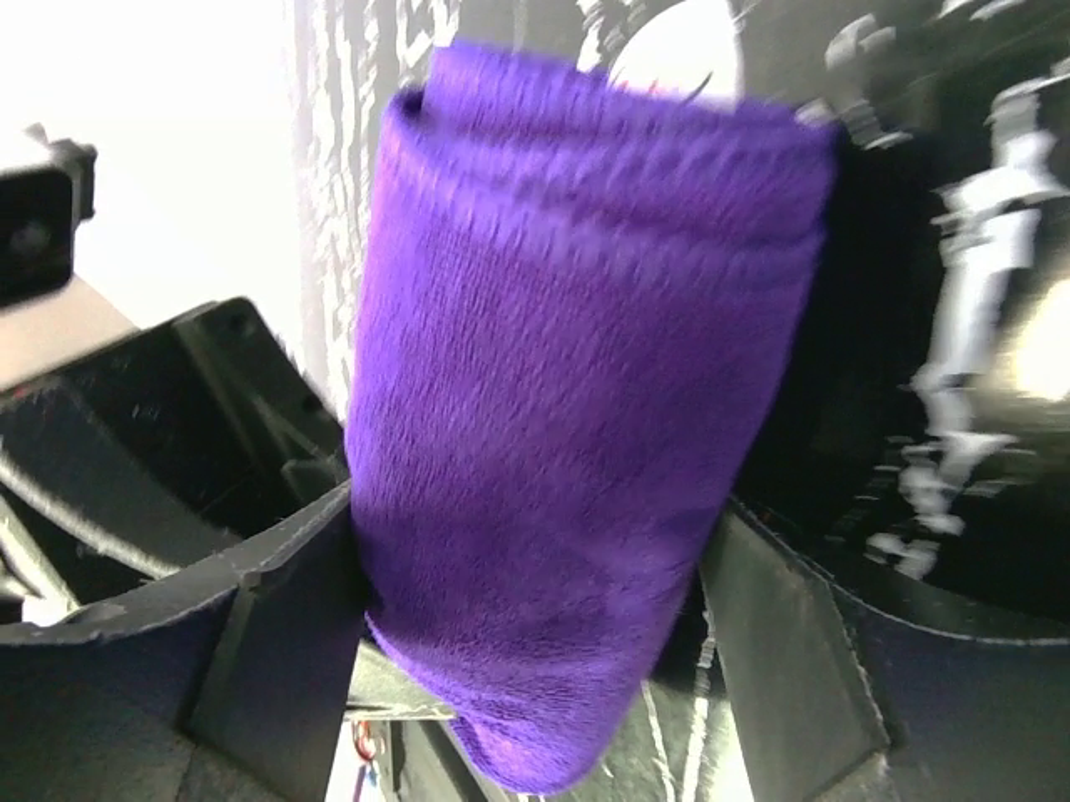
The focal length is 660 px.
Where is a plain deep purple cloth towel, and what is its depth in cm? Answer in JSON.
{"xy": [592, 254], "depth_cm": 8.4}
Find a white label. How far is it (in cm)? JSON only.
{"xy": [686, 57], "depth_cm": 14.2}
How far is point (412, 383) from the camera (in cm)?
9.9
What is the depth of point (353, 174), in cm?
36.5
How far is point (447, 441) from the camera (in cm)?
10.2
